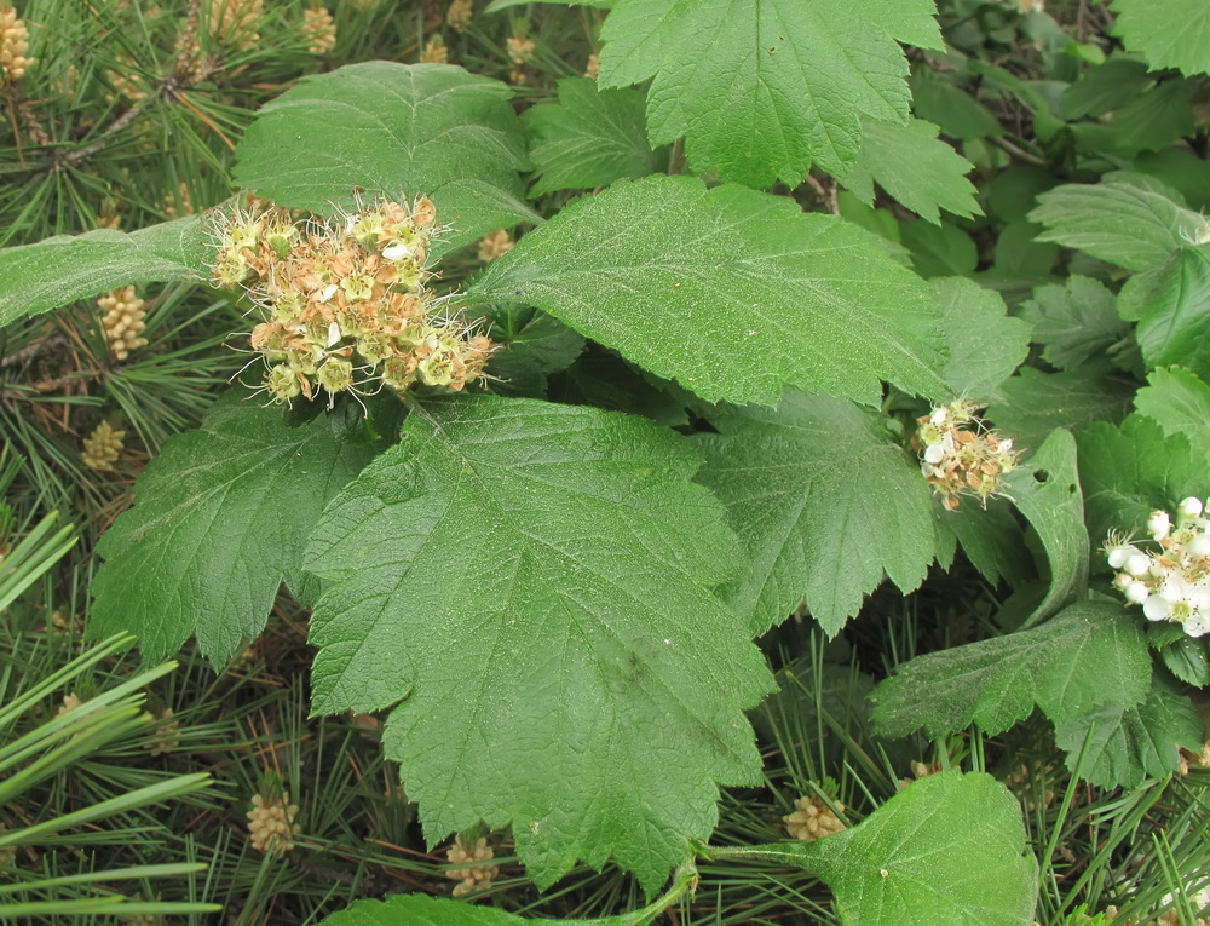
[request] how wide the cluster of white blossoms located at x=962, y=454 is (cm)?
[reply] 2.3
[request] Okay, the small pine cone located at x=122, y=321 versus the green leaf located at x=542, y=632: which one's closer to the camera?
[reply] green leaf
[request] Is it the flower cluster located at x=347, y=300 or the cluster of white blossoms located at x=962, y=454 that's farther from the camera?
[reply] cluster of white blossoms
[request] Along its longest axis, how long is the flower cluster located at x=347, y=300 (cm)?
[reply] 5.5
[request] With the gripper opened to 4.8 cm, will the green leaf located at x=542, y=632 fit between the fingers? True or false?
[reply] False
